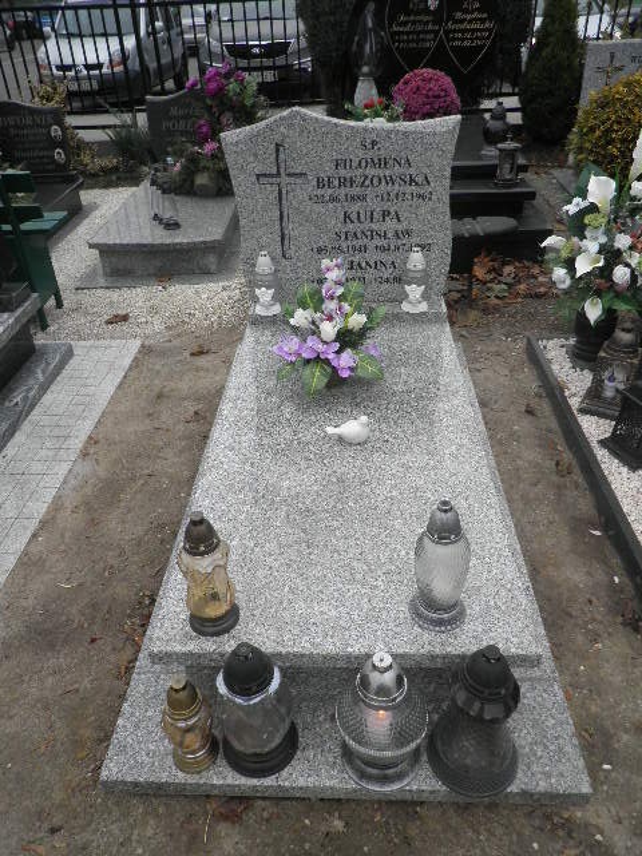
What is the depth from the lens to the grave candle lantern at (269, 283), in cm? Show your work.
Opposite edges: (267, 251), (267, 317)
Actual size across the line of sight ≈ 28.3 cm
Apparent size = 317 - 251 = 66 px
Focal length ≈ 670 px
Distance = focal length × actual size / apparent size = 670 × 28.3 / 66 = 287.3 cm
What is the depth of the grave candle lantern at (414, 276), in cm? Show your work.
Opposite edges: (412, 248), (415, 314)
Actual size across the line of sight ≈ 27.8 cm
Apparent size = √((415 - 412)² + (314 - 248)²) = 66 px
Distance = focal length × actual size / apparent size = 670 × 27.8 / 66 = 282.2 cm
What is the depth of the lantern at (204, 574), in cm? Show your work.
Opposite edges: (194, 512), (216, 637)
Actual size across the line of sight ≈ 28.2 cm
Apparent size = √((216 - 194)² + (637 - 512)²) = 127 px
Distance = focal length × actual size / apparent size = 670 × 28.2 / 127 = 148.8 cm
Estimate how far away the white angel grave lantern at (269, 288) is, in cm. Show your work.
Opposite edges: (267, 250), (267, 317)
Actual size across the line of sight ≈ 28.5 cm
Apparent size = 317 - 250 = 67 px
Distance = focal length × actual size / apparent size = 670 × 28.5 / 67 = 285.0 cm
